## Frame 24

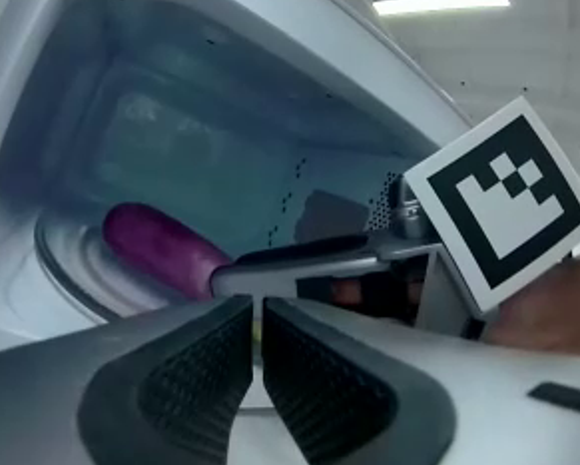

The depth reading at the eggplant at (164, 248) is 7.7 inches.
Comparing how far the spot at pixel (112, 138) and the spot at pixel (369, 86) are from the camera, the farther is the spot at pixel (112, 138).
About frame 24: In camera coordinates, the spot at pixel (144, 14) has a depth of 6.0 inches.
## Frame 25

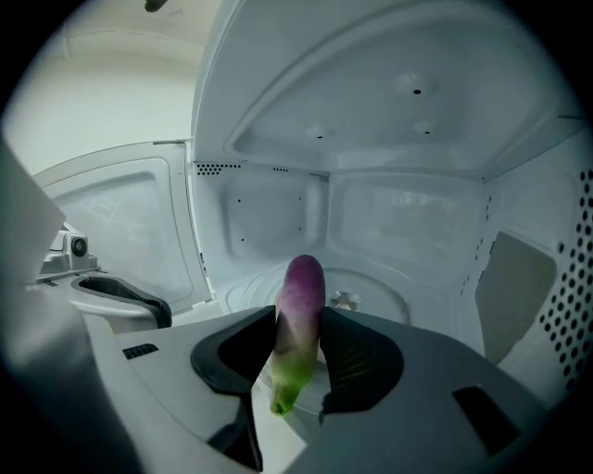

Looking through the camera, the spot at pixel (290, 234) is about 11.5 inches away.
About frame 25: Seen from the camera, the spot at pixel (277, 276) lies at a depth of 9.0 inches.
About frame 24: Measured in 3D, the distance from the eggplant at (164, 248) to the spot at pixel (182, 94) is 9.1 inches.
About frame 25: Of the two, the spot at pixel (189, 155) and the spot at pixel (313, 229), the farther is the spot at pixel (313, 229).
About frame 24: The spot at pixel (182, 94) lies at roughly 13.0 inches from the camera.
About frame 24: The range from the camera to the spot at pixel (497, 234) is 4.3 inches.
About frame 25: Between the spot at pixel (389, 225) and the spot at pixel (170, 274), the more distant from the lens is the spot at pixel (389, 225).
